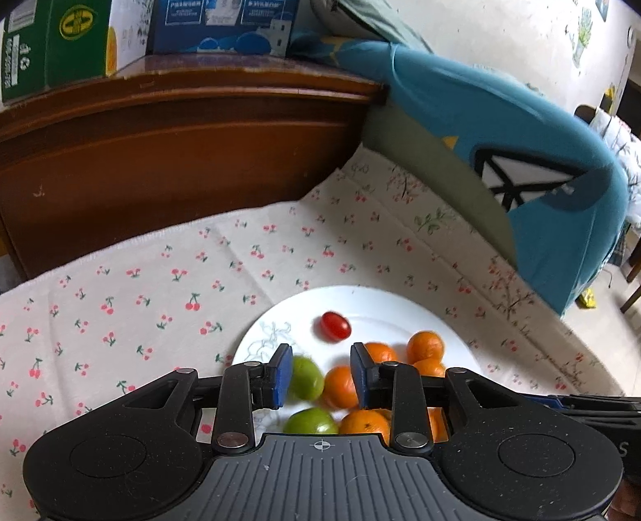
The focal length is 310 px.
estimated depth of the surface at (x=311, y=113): 12.7in.
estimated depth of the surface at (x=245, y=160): 12.7in.
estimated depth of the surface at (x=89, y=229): 10.4in.
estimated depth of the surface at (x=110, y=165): 9.4in.
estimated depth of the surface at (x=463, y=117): 10.1in.
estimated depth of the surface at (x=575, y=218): 7.3in.
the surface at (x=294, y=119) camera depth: 12.4in.
